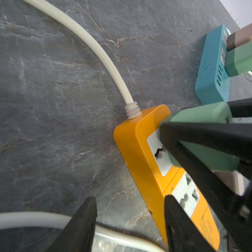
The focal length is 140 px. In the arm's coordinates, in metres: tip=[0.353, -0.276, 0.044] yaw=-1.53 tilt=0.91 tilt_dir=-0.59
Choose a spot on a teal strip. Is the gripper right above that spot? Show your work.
Teal strip: pixel (209, 73)
Spot straight below the gripper: (105, 197)
Offset right in the picture ≈ 0.160 m
Offset up in the picture ≈ 0.149 m
Picture right, in the arm's axes = (cos(yaw), sin(yaw)) = (cos(-1.53), sin(-1.53)) = (0.041, -0.999)
Picture up, in the arm's axes = (-sin(yaw), cos(yaw)) = (0.999, 0.041)
Move = offset right × picture right + offset up × picture up = 0.160 × (0.041, -0.999) + 0.149 × (0.999, 0.041) = (0.155, -0.154) m
Goal = tip + move = (0.353, -0.276) + (0.155, -0.154) = (0.508, -0.430) m
Distance to move = √(0.155² + (-0.154)²) = 0.218 m
Lined up (within 0.02 m)? 0.218 ≥ 0.02, so no
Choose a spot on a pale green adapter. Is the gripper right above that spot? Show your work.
Pale green adapter: pixel (244, 58)
Spot straight below the gripper: (105, 197)
Offset right in the picture ≈ 0.197 m
Offset up in the picture ≈ 0.169 m
Picture right, in the arm's axes = (cos(yaw), sin(yaw)) = (cos(-1.53), sin(-1.53)) = (0.041, -0.999)
Picture up, in the arm's axes = (-sin(yaw), cos(yaw)) = (0.999, 0.041)
Move = offset right × picture right + offset up × picture up = 0.197 × (0.041, -0.999) + 0.169 × (0.999, 0.041) = (0.177, -0.190) m
Goal = tip + move = (0.353, -0.276) + (0.177, -0.190) = (0.530, -0.466) m
Distance to move = √(0.177² + (-0.190)²) = 0.260 m
Lined up (within 0.02 m)? 0.260 ≥ 0.02, so no
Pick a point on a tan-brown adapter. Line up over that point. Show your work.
Tan-brown adapter: pixel (244, 36)
Spot straight below the gripper: (105, 197)
Offset right in the picture ≈ 0.220 m
Offset up in the picture ≈ 0.219 m
Picture right, in the arm's axes = (cos(yaw), sin(yaw)) = (cos(-1.53), sin(-1.53)) = (0.041, -0.999)
Picture up, in the arm's axes = (-sin(yaw), cos(yaw)) = (0.999, 0.041)
Move = offset right × picture right + offset up × picture up = 0.220 × (0.041, -0.999) + 0.219 × (0.999, 0.041) = (0.228, -0.211) m
Goal = tip + move = (0.353, -0.276) + (0.228, -0.211) = (0.581, -0.487) m
Distance to move = √(0.228² + (-0.211)²) = 0.311 m
Already lined up (within 0.02 m)? 0.311 ≥ 0.02, so no
